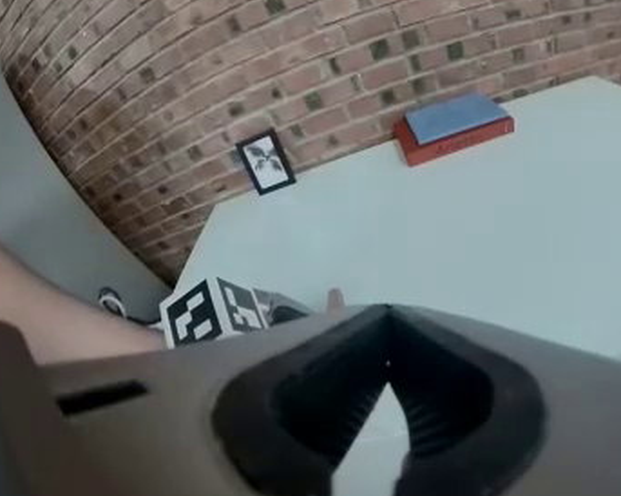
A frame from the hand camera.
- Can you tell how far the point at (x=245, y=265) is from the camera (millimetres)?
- 597 millimetres
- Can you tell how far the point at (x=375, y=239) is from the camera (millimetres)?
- 463 millimetres
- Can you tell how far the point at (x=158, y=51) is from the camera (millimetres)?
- 536 millimetres
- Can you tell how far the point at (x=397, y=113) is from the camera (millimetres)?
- 595 millimetres
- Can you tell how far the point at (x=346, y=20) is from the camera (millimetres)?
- 452 millimetres
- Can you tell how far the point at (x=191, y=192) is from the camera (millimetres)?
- 832 millimetres
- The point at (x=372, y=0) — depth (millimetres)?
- 412 millimetres
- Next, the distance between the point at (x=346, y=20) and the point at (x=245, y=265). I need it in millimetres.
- 562 millimetres
